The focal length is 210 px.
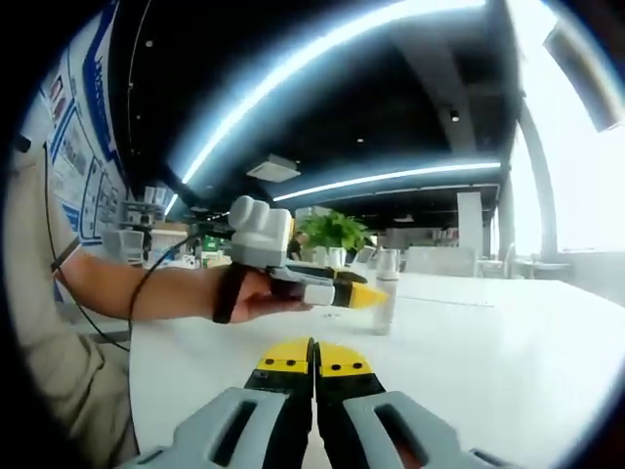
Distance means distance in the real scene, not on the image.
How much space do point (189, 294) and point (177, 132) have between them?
3.98m

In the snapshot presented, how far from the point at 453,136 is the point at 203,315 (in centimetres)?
362.9

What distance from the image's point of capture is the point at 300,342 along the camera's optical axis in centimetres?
10.0

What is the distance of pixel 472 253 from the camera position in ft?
3.06

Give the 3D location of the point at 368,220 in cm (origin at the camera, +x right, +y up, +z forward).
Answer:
(134.1, 57.4, 568.5)

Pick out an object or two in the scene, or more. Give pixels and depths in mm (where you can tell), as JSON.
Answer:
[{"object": "bottle", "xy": [387, 291]}, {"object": "green plant", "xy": [332, 233], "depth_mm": 982}]

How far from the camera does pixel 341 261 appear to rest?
1.07m

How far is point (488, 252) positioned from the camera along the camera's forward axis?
412.2 cm

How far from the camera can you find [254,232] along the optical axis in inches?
8.35

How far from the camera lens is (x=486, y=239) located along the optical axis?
422.2cm

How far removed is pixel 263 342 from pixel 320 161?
3961mm

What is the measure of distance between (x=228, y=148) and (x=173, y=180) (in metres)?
2.18

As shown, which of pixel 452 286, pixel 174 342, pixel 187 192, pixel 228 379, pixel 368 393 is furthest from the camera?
pixel 187 192

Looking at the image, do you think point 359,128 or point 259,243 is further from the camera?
point 359,128

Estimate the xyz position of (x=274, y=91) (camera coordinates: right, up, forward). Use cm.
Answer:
(-58.2, 189.8, 208.5)

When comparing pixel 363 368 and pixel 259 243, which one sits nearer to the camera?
pixel 363 368

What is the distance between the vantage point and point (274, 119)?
2.65 meters

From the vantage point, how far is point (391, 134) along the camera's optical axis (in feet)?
9.17
